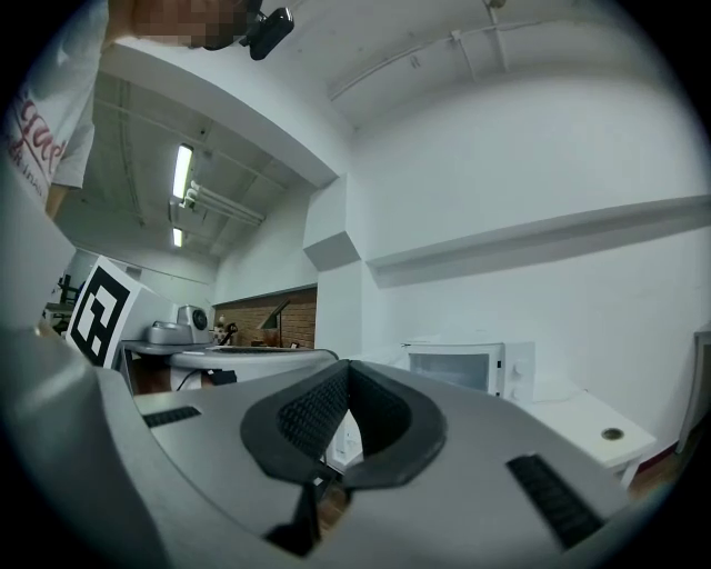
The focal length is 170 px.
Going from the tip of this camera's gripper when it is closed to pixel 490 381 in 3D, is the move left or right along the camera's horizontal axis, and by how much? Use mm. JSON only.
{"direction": "right", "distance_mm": 435}

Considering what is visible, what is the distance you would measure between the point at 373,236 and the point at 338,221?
242mm

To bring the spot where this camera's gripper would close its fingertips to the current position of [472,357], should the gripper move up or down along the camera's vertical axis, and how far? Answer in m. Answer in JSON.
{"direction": "down", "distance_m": 0.210}

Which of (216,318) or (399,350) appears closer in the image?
(399,350)

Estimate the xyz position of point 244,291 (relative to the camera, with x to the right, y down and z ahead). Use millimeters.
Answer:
(-1739, 193, 2404)

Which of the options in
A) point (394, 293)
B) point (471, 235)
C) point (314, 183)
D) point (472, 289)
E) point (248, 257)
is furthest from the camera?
point (248, 257)

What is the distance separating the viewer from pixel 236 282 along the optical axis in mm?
2834

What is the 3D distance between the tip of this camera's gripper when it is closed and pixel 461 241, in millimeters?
891

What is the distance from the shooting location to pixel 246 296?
2329 mm

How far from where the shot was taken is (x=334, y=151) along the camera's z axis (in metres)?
1.18

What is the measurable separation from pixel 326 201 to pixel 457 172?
34.85 inches

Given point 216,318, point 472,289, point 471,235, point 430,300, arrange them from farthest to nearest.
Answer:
point 216,318
point 430,300
point 472,289
point 471,235

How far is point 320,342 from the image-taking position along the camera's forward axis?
3.557 ft

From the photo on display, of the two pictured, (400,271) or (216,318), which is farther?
(216,318)

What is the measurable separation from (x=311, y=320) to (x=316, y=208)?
973 mm

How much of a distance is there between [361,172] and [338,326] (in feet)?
4.02

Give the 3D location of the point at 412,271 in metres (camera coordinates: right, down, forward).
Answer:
(0.363, -0.049, 1.002)

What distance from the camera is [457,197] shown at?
75.9 centimetres

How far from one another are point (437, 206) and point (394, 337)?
79.4 cm

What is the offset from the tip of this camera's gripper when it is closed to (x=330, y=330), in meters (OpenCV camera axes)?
(-0.144, 0.276, 0.942)

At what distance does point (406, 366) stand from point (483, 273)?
628mm

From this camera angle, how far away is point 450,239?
29.41 inches

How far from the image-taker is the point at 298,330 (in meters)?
1.58

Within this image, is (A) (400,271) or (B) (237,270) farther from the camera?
(B) (237,270)

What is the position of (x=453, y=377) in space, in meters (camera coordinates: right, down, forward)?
(0.355, 0.348, 0.496)

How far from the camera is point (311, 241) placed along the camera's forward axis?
3.722ft

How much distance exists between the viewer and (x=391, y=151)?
112.2cm
